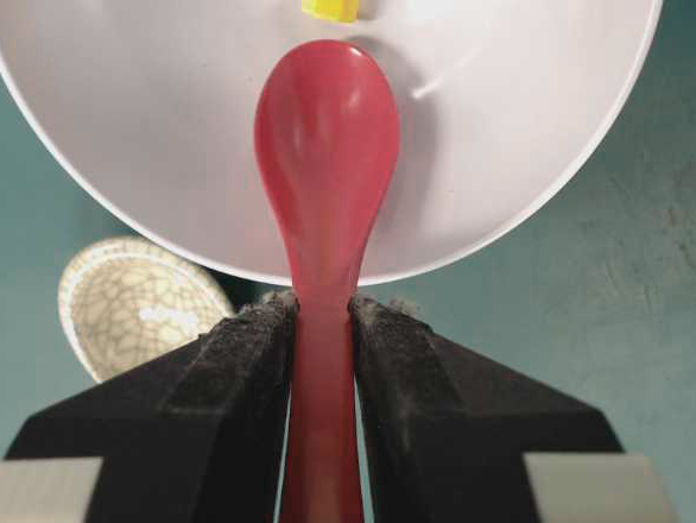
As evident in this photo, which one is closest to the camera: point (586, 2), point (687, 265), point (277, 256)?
point (586, 2)

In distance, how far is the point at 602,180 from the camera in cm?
23.6

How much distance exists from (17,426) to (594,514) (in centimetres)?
32.7

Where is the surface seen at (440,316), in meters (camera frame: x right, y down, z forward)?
(0.032, 0.019, 0.272)

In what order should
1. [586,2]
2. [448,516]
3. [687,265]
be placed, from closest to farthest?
[448,516] → [586,2] → [687,265]

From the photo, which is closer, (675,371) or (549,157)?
(549,157)

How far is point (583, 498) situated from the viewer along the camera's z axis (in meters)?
0.07

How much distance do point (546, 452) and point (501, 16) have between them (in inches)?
5.69

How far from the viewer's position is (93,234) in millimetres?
277

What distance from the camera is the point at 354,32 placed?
213 millimetres

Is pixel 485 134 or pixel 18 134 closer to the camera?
pixel 485 134

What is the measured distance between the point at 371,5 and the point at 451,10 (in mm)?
22

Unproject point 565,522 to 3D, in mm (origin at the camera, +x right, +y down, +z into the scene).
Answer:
(20, 24, 70)

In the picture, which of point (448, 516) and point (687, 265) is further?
point (687, 265)

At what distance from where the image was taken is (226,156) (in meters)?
0.21

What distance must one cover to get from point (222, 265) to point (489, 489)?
0.437 feet

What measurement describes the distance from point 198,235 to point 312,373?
0.06 metres

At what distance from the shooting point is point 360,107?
0.19 metres

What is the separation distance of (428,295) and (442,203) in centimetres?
7.8

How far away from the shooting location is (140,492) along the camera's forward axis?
0.07 metres

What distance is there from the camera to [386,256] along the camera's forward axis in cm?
19.5

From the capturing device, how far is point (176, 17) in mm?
208

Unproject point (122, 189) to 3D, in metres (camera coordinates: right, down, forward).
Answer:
(-0.057, -0.018, 0.196)
